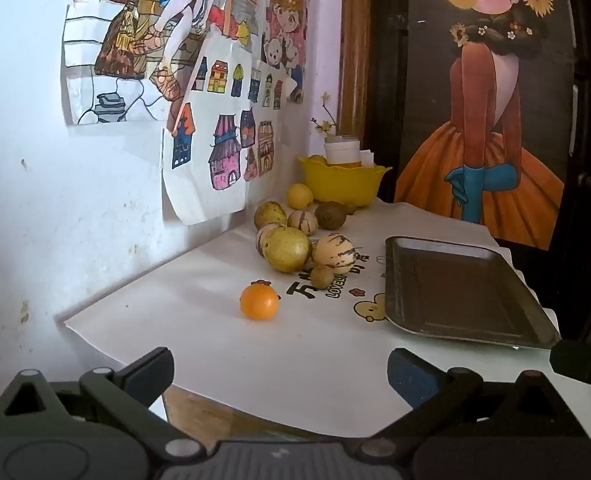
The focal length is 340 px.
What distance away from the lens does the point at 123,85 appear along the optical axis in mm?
272

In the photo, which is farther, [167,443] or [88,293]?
[88,293]

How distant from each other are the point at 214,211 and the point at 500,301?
40.0cm

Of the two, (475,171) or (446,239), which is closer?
(446,239)

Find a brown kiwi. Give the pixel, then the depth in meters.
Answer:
[331, 215], 0.574 meters

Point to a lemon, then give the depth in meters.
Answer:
(299,195), 0.691 meters

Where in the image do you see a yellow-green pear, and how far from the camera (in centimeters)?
[288, 250], 38.3 centimeters

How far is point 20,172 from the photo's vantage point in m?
0.190

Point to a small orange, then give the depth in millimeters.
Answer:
(258, 302), 290 millimeters

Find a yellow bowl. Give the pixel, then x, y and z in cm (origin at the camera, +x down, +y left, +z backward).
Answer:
[341,182], at (-12.2, -9.8, -70.5)

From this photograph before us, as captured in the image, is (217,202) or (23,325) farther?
(217,202)

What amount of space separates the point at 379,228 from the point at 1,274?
23.35 inches

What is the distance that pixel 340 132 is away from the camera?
2.800 feet

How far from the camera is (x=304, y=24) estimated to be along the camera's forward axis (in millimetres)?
675

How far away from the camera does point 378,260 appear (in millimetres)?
475

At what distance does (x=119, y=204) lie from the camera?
0.306m

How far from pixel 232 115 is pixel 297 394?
399 millimetres

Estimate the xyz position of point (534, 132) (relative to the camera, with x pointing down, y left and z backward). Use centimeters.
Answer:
(-36.6, -77.4, -84.2)

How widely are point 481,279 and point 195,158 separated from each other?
42.7 centimetres

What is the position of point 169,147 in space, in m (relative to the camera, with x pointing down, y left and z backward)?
(-0.111, 0.145, -0.363)

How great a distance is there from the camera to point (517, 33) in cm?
75.5

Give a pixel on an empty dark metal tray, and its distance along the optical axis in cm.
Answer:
[458, 291], 39.2 cm

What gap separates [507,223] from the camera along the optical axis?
3.147 feet
